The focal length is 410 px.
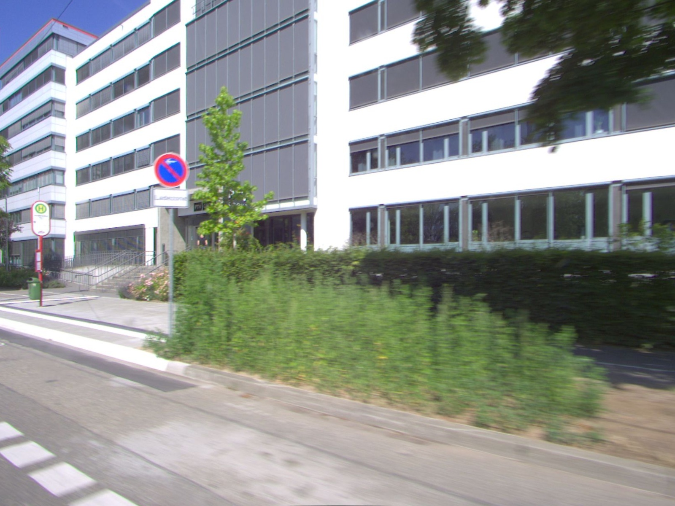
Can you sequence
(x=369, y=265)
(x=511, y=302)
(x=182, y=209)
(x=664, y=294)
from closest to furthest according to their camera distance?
1. (x=664, y=294)
2. (x=511, y=302)
3. (x=369, y=265)
4. (x=182, y=209)

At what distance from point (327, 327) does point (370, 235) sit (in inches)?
564

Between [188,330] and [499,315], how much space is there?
576 centimetres

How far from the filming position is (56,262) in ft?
105

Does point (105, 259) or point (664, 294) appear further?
point (105, 259)

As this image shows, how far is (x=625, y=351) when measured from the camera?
6928mm

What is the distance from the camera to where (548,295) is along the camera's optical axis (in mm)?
7684

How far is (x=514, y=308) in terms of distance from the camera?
7960 millimetres

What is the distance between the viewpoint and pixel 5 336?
9.35m

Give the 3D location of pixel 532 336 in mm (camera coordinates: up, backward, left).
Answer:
(-1540, -7899, -3729)

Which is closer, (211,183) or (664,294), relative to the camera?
(664,294)

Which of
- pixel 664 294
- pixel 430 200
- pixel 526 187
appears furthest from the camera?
pixel 430 200

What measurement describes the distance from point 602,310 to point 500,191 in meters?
9.52

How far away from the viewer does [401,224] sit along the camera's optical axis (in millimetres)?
26525

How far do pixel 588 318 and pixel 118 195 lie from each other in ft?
118

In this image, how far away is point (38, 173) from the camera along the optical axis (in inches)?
1618

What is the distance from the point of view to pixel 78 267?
95.9 ft

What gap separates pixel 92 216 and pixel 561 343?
4026cm

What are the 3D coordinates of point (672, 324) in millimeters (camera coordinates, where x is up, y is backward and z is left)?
(-1125, -6739, -5456)

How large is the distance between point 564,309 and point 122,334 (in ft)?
28.8

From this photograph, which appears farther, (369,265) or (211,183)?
(211,183)

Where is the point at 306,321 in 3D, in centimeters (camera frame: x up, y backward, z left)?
(-96, -601, 45)

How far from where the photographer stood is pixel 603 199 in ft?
45.9
